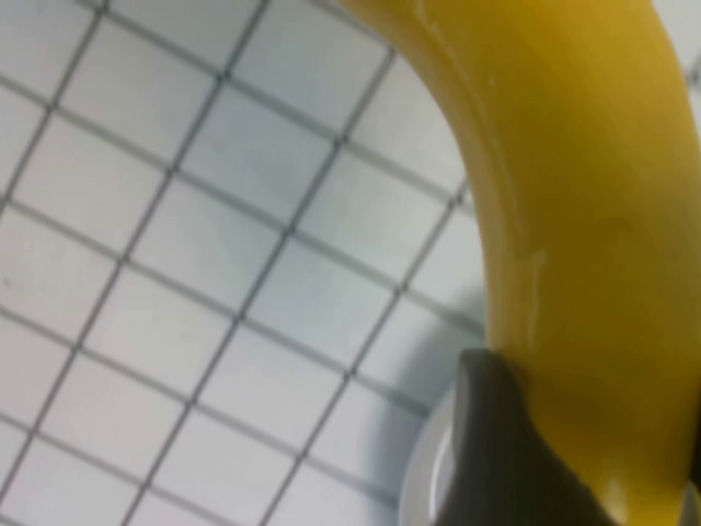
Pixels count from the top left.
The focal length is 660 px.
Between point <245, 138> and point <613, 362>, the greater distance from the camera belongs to point <245, 138>.
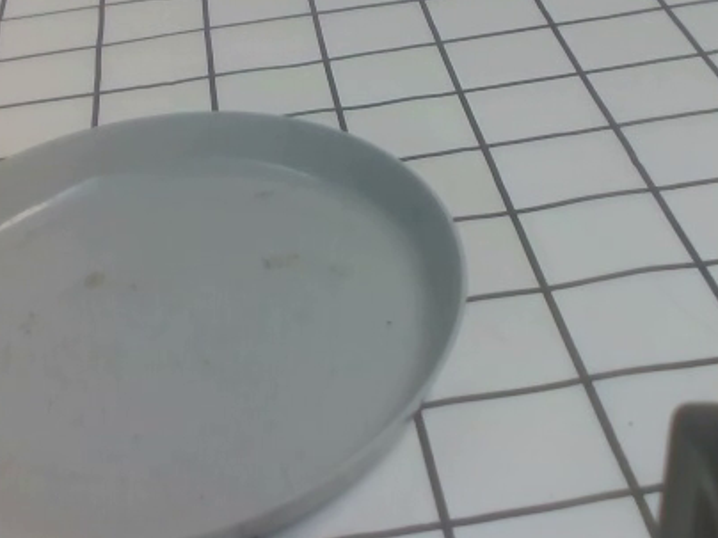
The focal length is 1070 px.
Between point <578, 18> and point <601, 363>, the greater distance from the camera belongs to point <578, 18>.
